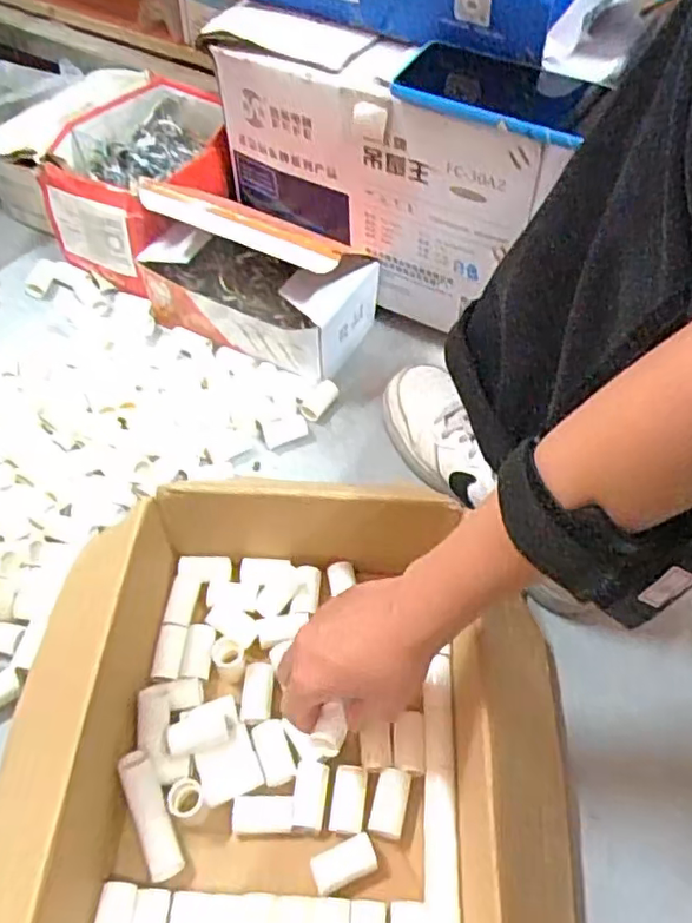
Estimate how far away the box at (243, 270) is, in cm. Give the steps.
Endpoints: (145, 248), (369, 331)
Actual size ≈ 20.8 cm
Size in pixels = sqrt((369 - 145)^2 + (331 - 248)^2) = 239 px
Focal length ≈ 710 px
Distance from the camera = focal length * actual size / size in pixels = 710 * 20.8 / 239 = 61.8 cm
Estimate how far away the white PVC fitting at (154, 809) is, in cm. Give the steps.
Endpoints: (131, 751), (171, 879)
Actual size ≈ 7.8 cm
Size in pixels = sqrt((171 - 131)^2 + (879 - 751)^2) = 134 px
Distance from the camera = focal length * actual size / size in pixels = 710 * 7.8 / 134 = 41.3 cm
